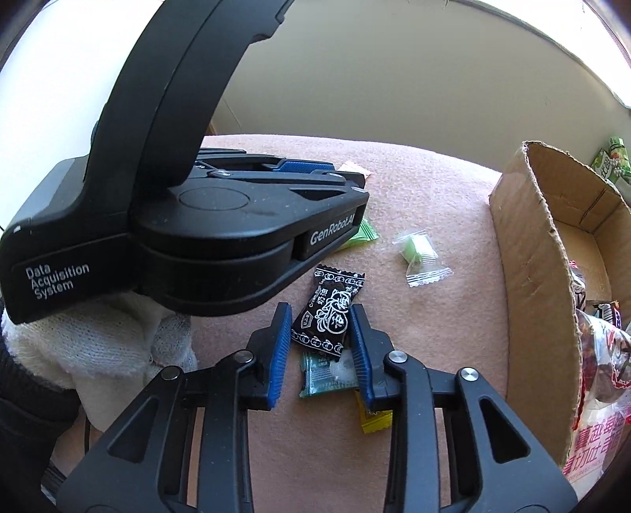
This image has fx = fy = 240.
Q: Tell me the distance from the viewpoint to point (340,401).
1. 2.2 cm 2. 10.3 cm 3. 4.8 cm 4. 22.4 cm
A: 2.
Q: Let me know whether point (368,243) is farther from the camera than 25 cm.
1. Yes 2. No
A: 2.
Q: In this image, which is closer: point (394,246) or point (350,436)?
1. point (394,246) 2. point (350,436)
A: 2.
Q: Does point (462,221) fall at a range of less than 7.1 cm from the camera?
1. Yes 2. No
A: 2.
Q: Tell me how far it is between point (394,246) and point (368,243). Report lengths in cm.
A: 1.6 cm
